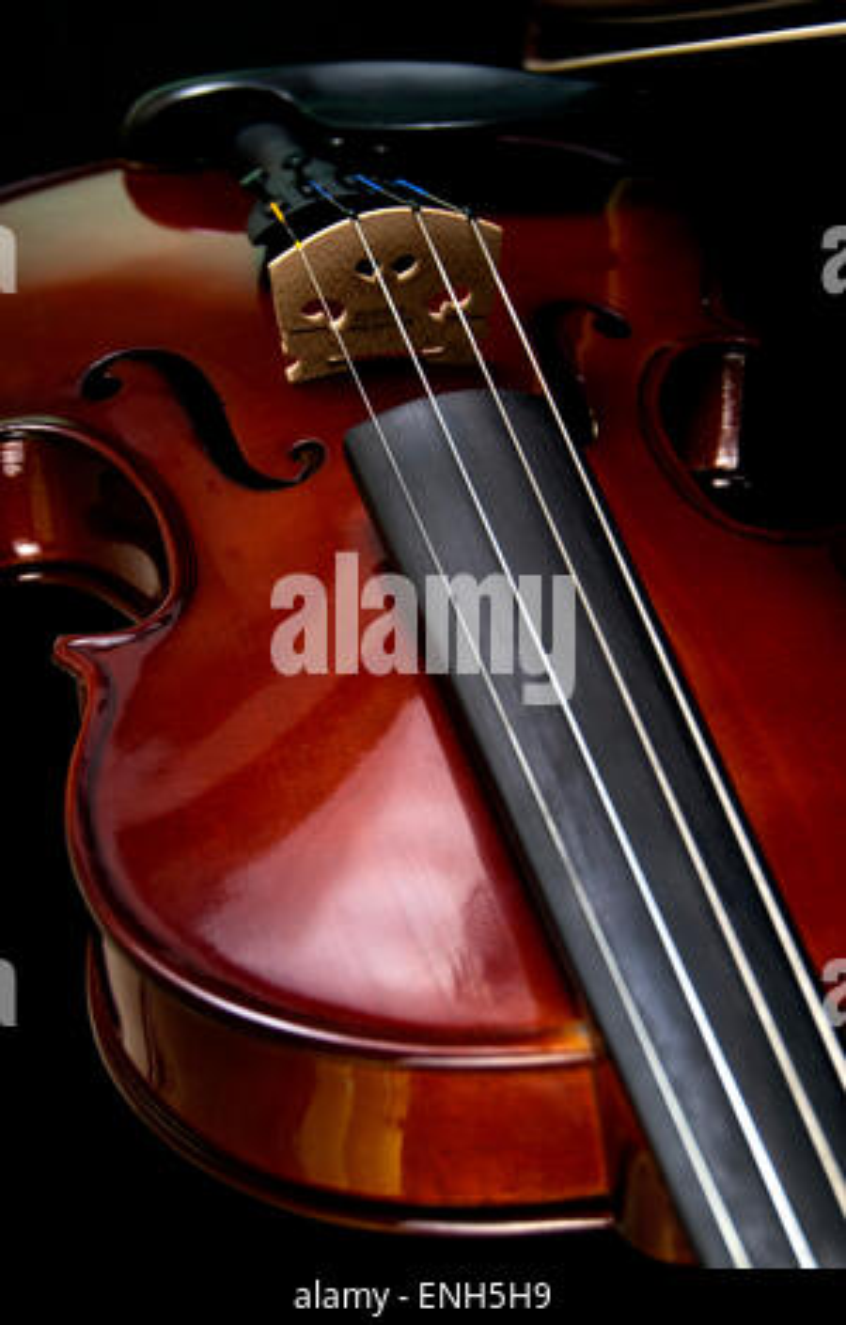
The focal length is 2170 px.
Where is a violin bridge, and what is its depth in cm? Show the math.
Position in the image: (362, 303)
Endpoints: (277, 317), (497, 260)
Span in pixels = √((497 − 277)² + (317 − 260)²) = 227 px
Actual span ≈ 3.9 cm
Depth = focal length × actual span ÷ span in pixels = 2170 × 3.9 ÷ 227 = 37.3 cm
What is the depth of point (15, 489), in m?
0.39
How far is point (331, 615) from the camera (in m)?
0.32
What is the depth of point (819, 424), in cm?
43.6
